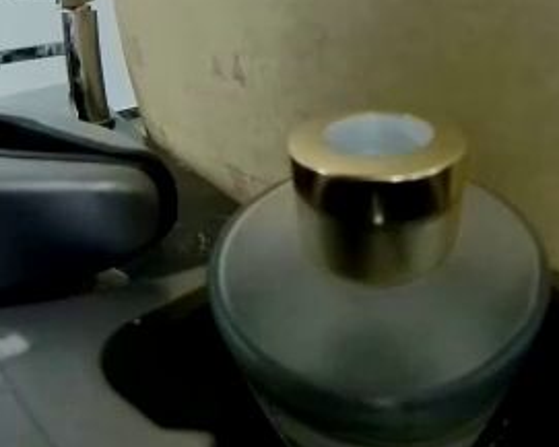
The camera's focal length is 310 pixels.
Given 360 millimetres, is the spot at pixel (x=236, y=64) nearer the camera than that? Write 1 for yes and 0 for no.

1

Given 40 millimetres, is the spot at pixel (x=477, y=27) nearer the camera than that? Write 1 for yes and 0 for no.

0

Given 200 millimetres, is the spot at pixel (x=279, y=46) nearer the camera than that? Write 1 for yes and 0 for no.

1

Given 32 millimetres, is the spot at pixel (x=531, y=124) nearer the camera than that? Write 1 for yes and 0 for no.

0

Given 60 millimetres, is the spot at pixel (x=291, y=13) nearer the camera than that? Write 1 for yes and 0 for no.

0

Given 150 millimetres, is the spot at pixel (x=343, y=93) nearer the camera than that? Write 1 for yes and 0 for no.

1

